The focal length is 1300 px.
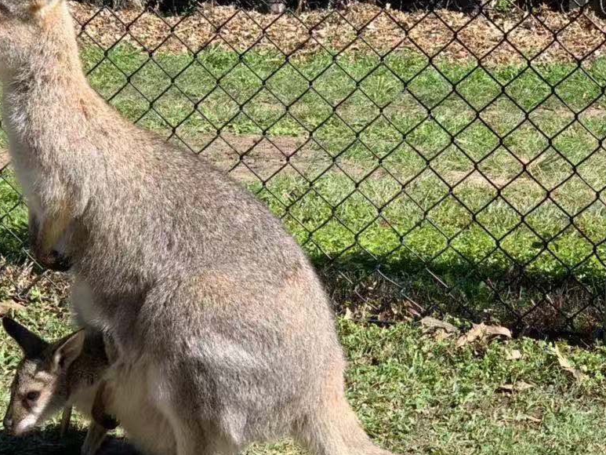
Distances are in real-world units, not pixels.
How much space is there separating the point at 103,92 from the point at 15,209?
2.28 m

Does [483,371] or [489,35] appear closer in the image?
[483,371]

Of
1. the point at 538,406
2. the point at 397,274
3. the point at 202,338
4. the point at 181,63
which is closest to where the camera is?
the point at 202,338

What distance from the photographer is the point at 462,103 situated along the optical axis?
25.2 feet

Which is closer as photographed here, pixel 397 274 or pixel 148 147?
pixel 148 147

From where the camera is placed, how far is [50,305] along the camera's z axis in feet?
15.8

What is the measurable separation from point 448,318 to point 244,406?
4.94 feet

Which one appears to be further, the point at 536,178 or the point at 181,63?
the point at 181,63

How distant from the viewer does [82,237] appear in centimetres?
369

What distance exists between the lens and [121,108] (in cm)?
748

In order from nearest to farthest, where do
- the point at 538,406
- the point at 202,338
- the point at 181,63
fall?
the point at 202,338, the point at 538,406, the point at 181,63

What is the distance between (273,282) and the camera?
11.6 ft

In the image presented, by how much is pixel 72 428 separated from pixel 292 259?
0.94 m

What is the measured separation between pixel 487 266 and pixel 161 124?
2686 millimetres

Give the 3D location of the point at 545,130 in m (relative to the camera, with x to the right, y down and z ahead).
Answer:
(1.33, -0.53, 7.20)

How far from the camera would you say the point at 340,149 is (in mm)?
6880

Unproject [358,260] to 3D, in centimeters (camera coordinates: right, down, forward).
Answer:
(22, 13, 517)

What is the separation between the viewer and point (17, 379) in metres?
3.60

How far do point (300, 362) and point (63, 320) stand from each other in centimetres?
153

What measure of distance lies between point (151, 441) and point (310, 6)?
578cm

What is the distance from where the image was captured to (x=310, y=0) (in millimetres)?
8994

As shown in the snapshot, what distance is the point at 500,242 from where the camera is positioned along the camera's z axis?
17.2ft

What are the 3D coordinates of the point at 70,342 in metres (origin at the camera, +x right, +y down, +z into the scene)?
(-0.65, 0.32, 3.58)
